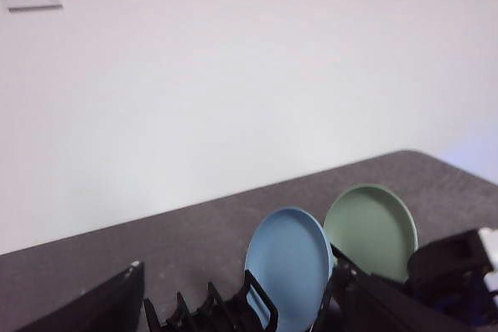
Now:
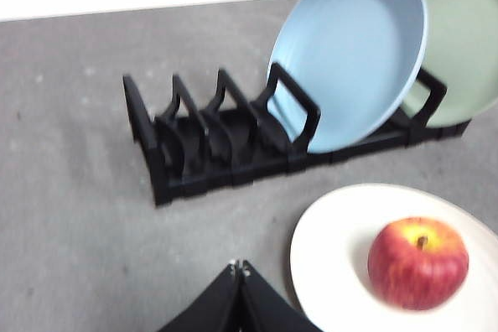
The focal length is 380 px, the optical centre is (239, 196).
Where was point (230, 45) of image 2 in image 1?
[220, 240]
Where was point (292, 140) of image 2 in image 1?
[264, 328]
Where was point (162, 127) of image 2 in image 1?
[171, 328]
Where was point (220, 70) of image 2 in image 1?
[209, 282]
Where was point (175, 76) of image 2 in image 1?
[178, 293]
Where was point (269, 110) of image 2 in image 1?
[248, 301]
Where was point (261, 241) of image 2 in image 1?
out of view
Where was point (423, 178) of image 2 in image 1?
out of view
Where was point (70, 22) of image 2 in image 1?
[102, 235]
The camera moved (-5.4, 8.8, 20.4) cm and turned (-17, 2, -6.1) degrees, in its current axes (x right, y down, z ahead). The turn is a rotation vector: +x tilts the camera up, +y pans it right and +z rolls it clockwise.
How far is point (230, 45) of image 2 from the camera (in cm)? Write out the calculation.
Same point in image 1: (220, 240)
Lens distortion: small
Without the rotation = (220, 240) rotated by (17, -2, 6.1) degrees = (208, 123)
Disparity in y = 123 - 45 = 78 px
Pixels from centre = 123 - 196 = -73 px
Depth = (focal length · move down - pixels from centre · move ahead) / disparity = (380 · 8.8 - (-73) · 20.4) / 78 = (3344 - (-1489.2)) / 78 = 4833.2 / 78 = 62.0 cm
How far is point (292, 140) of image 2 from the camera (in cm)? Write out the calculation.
Same point in image 1: (264, 328)
Lens distortion: small
Without the rotation = (264, 328) rotated by (17, -2, 6.1) degrees = (242, 211)
Disparity in y = 211 - 140 = 71 px
Pixels from centre = 211 - 196 = 15 px
Depth = (focal length · move down - pixels from centre · move ahead) / disparity = (380 · 8.8 - 15 · 20.4) / 71 = (3344 - 306) / 71 = 3038 / 71 = 42.8 cm
